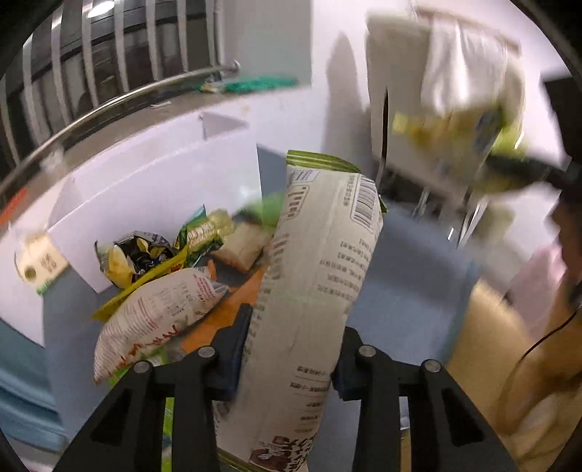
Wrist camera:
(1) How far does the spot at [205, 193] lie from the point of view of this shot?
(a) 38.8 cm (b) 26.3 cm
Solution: b
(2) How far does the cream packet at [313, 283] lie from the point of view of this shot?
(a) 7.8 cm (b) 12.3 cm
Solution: a
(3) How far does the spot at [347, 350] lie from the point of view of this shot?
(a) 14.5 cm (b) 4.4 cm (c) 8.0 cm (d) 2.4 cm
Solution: c
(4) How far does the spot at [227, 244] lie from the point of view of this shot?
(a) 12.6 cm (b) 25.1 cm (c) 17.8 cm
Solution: b
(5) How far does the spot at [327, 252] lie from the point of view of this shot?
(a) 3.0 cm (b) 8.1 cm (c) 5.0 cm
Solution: b
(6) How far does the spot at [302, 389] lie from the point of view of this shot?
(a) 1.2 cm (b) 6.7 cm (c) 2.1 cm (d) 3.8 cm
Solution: b
